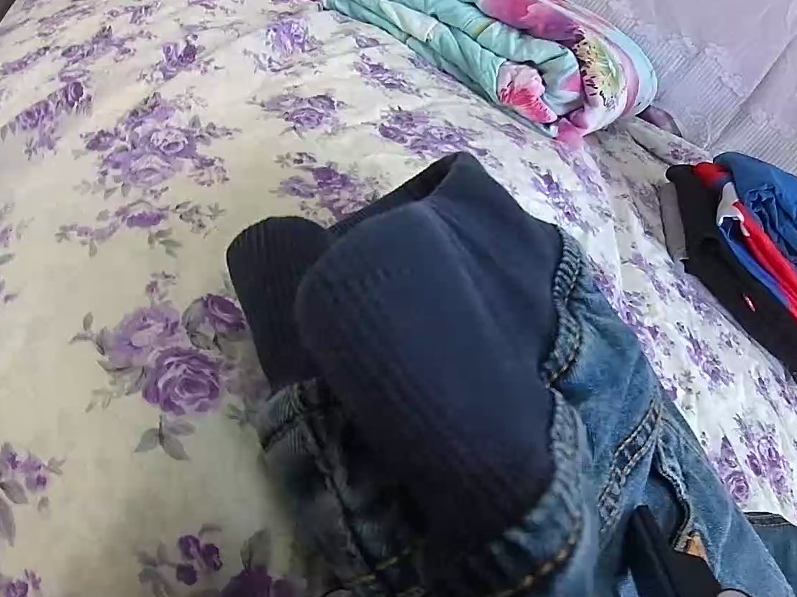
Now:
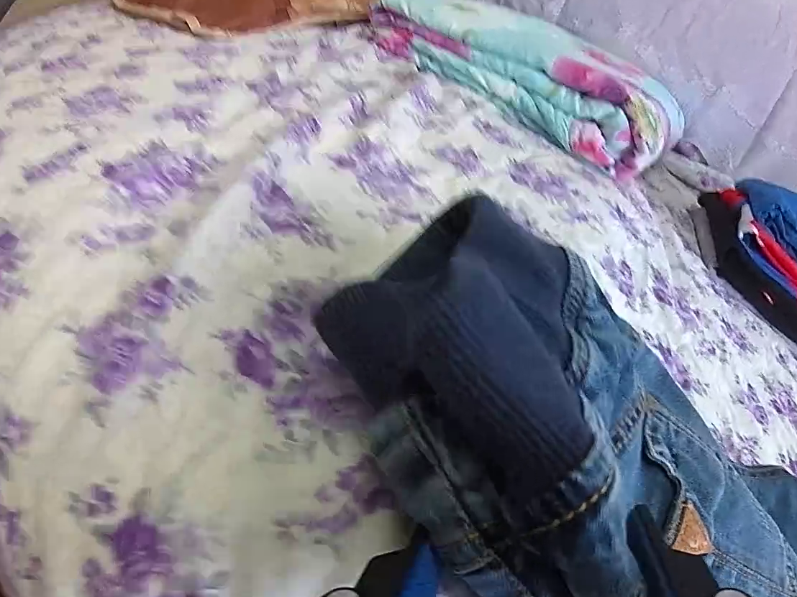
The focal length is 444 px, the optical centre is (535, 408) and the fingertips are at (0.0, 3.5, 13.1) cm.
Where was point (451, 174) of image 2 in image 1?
[274, 130]
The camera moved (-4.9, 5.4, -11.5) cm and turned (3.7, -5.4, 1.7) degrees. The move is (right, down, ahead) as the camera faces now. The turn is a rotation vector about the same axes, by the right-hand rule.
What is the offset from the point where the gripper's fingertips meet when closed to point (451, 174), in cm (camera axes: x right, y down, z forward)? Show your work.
Match in image 1: (274, 130)
Lens distortion: too large to triangulate
Depth ~ 27.7 cm
Right of the camera ~ -5.9 cm
Down from the camera ~ -16.5 cm
From the fingertips = (right, down, depth) - fingertips = (-5.9, -16.5, 27.7) - (0.0, 3.5, 13.1) = (-5.9, -20.0, 14.6) cm
Is that point where the fingertips would close? no
